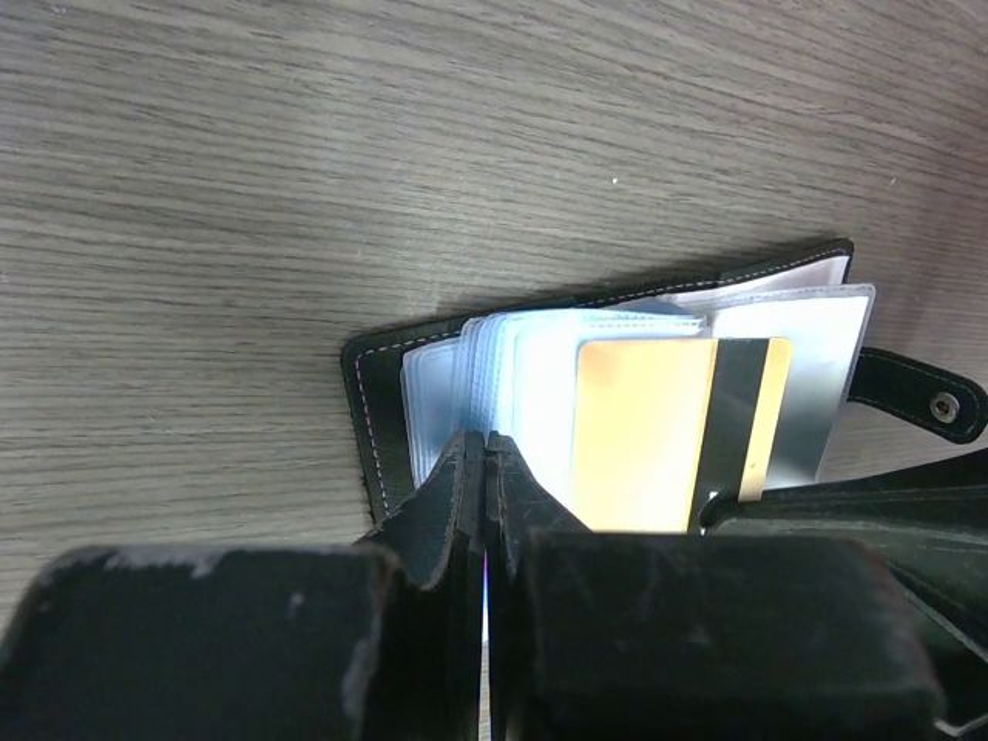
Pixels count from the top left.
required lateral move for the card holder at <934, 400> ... right
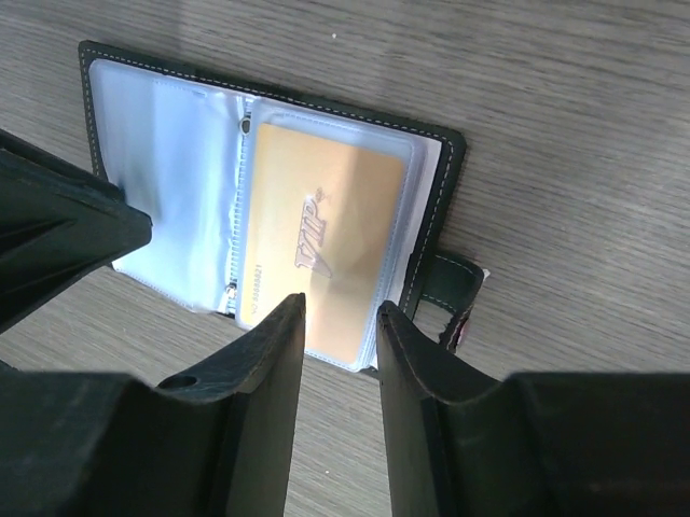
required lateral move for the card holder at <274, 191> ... left
